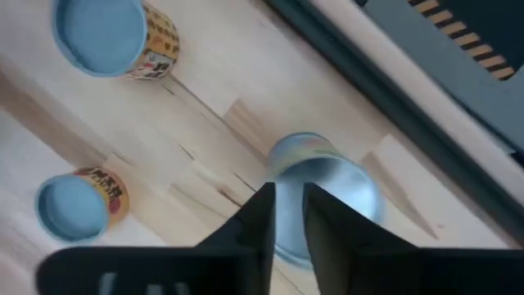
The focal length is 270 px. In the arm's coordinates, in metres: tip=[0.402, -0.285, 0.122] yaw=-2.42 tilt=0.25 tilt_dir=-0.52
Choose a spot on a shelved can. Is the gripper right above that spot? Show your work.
Shelved can: pixel (115, 35)
Where the gripper would land: (288, 151)
Gap right in the picture ≈ -0.115 m
Gap up in the picture ≈ 0.085 m
Picture right, in the arm's axes = (cos(yaw), sin(yaw)) = (cos(-2.42), sin(-2.42)) = (-0.751, -0.661)
Picture up, in the arm's axes = (-sin(yaw), cos(yaw)) = (0.661, -0.751)
Move = gap right × picture right + gap up × picture up = -0.115 × (-0.751, -0.661) + 0.085 × (0.661, -0.751) = (0.143, 0.012) m
New position = tip + move = (0.402, -0.285) + (0.143, 0.012) = (0.545, -0.273) m
Distance to move = √(0.143² + 0.012²) = 0.144 m
Lined up (within 0.02 m)? 0.144 ≥ 0.02, so no
